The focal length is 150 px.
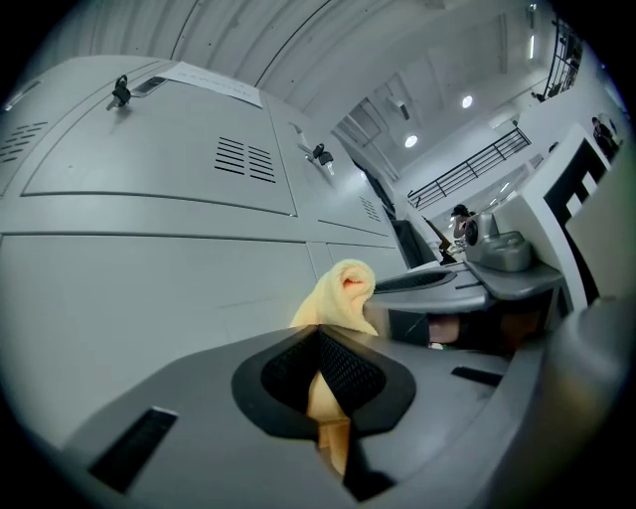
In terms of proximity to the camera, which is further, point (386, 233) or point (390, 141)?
point (390, 141)

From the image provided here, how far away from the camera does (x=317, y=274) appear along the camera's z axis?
0.14 meters

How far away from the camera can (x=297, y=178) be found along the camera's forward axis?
0.19 meters

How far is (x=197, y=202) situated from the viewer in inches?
3.57

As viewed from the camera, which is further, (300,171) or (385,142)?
(385,142)

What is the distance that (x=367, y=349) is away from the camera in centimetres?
6.9

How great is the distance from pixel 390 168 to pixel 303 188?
20.045 ft

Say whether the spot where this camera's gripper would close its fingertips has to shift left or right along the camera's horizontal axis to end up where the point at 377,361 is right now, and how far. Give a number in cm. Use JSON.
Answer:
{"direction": "right", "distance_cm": 2.0}

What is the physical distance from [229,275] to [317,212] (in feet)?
0.43

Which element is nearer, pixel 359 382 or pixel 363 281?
pixel 359 382

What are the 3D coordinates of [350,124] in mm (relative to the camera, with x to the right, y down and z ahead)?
(856, -3267, 3129)

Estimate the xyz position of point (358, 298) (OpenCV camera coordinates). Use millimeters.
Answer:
(30, 34, 103)

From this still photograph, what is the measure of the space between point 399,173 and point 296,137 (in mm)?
6669

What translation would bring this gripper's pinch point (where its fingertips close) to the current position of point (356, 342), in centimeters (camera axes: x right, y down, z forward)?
(1.5, -0.1, -3.2)

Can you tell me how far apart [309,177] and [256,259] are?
6.41 inches

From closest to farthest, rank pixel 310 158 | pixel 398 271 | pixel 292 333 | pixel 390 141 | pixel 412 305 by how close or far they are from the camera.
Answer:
pixel 412 305, pixel 292 333, pixel 310 158, pixel 398 271, pixel 390 141

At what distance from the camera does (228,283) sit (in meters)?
0.09

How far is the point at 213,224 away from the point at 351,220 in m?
0.20

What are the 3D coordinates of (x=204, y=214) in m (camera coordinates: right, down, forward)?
(-0.081, -0.027, 0.092)

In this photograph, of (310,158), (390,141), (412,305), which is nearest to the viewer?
(412,305)

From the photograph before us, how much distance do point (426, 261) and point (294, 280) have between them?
41.83 inches

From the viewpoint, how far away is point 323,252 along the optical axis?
161 mm

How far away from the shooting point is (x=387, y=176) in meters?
5.07

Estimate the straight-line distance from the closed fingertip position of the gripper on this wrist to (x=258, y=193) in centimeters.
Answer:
13.0

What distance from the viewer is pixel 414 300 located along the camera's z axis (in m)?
0.06

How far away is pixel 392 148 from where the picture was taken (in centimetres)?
411.5

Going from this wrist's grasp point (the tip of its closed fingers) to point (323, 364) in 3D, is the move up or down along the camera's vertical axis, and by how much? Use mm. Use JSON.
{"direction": "down", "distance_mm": 29}
